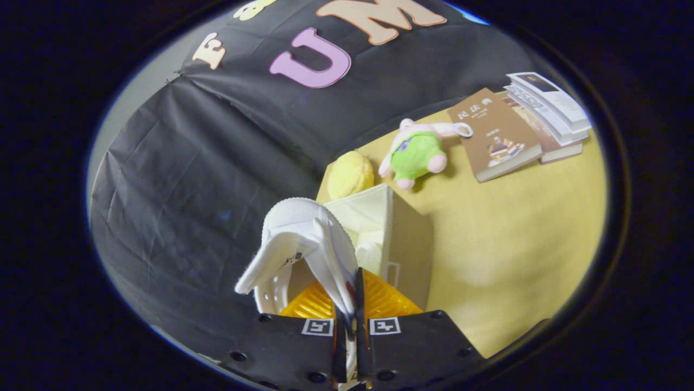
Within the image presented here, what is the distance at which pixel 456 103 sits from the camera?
1.767 ft

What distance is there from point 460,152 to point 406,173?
167 millimetres

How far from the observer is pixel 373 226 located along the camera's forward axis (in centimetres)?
38.6

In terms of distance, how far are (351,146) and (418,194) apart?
65.8 cm

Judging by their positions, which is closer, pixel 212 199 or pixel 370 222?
pixel 370 222

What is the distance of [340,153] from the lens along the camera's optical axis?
1.007m

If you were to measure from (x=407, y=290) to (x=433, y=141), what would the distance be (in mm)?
327

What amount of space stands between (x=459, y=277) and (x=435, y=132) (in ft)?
1.162

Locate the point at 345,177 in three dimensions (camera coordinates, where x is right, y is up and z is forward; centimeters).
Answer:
(-1.5, 8.1, 50.0)

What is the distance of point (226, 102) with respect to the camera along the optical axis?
727mm

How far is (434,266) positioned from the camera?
0.292 m

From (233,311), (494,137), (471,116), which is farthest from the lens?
(233,311)

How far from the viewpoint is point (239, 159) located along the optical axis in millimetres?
822

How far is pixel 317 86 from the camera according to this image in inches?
25.08

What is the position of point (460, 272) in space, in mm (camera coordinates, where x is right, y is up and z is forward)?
(196, -144, 252)

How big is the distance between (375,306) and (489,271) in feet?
0.864

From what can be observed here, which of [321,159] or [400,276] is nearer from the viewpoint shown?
[400,276]

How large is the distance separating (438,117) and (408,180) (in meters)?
0.343

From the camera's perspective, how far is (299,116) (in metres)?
0.816

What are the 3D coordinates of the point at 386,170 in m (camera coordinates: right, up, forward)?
(0.095, 0.096, 0.457)

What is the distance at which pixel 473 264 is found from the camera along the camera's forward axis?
24.3 cm

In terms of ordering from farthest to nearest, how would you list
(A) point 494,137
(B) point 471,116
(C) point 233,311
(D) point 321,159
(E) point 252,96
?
(D) point 321,159 > (E) point 252,96 > (C) point 233,311 > (B) point 471,116 > (A) point 494,137

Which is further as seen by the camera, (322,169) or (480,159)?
(322,169)
